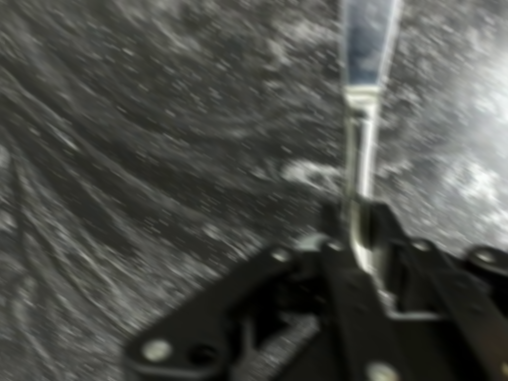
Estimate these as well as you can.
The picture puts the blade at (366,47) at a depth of 14.5 cm.
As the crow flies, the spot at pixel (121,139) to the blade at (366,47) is 13.8 cm.
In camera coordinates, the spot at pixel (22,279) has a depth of 24.8 cm.
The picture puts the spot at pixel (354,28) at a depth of 14.3 cm.
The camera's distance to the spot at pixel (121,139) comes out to 21.8 cm.
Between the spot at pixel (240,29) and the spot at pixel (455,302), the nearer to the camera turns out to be the spot at pixel (455,302).
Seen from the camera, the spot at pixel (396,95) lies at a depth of 19.3 cm.
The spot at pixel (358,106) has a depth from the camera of 15.3 cm.
